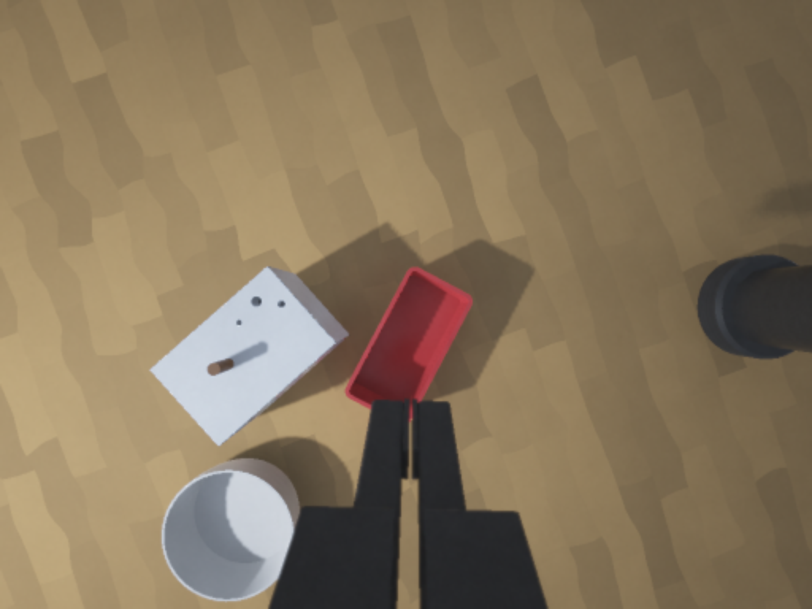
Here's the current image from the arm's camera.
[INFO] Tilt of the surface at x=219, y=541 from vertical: 90 degrees
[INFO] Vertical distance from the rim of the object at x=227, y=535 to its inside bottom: 30 mm
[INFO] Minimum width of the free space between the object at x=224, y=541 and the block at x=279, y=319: 31 mm
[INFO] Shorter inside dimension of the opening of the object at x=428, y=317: 50 mm
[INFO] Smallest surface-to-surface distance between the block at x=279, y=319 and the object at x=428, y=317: 20 mm
